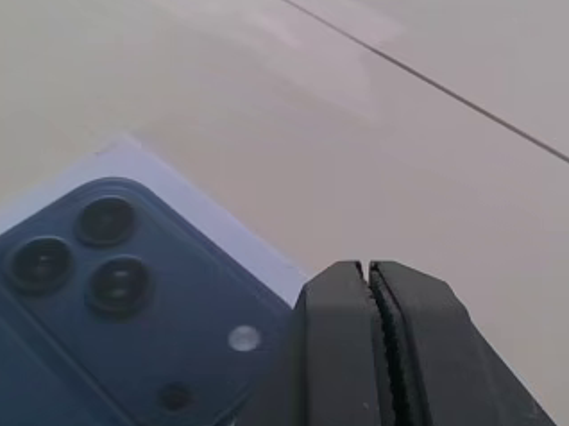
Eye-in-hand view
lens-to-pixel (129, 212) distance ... 18.7 cm
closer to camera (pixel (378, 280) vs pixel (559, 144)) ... pixel (378, 280)
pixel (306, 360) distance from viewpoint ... 7.0 cm
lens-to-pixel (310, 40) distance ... 29.6 cm
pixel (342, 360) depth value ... 7.0 cm
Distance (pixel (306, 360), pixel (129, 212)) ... 12.5 cm
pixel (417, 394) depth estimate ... 6.7 cm
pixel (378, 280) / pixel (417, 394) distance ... 2.1 cm
